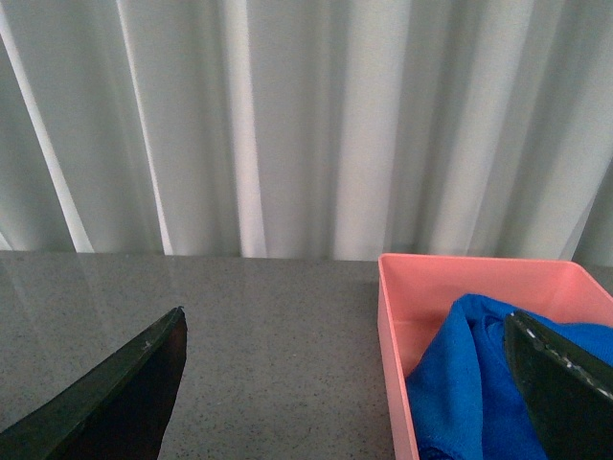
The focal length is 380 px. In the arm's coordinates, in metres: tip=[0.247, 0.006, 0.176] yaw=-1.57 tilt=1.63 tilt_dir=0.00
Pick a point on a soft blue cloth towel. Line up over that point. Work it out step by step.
Soft blue cloth towel: pixel (469, 383)
Going straight down, the gripper lands: below the image
Gap right in the image ~ 0.130 m
Gap up in the image ~ 0.156 m
Image right, in the arm's axes = (cos(yaw), sin(yaw)) = (cos(-1.57), sin(-1.57)) = (0.001, -1.000)
Image up, in the arm's axes = (-sin(yaw), cos(yaw)) = (1.000, 0.001)
Move = gap right * image right + gap up * image up = 0.130 * (0.001, -1.000) + 0.156 * (1.000, 0.001) = (0.156, -0.130) m
Target = tip + move = (0.247, 0.006) + (0.156, -0.130) = (0.403, -0.124) m
Length of the move = sqrt(0.156**2 + (-0.130)**2) = 0.203 m
Lined up to begin with (within 0.02 m)? 0.203 >= 0.02, so no
